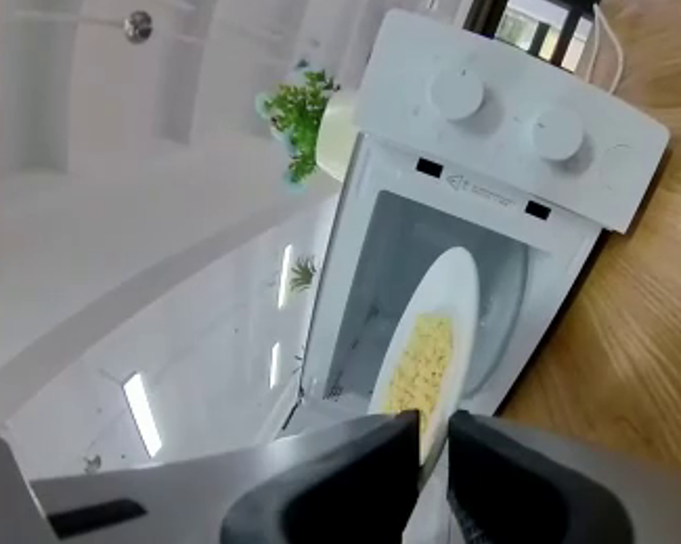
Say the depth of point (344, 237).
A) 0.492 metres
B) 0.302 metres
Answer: B
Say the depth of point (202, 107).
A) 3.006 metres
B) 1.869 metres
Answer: A
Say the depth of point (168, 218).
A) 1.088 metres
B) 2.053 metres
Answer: B
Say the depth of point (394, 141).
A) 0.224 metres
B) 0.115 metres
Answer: A
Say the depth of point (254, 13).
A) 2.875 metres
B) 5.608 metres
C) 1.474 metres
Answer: A
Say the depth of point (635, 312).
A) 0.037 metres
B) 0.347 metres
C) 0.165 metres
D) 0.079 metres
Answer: C
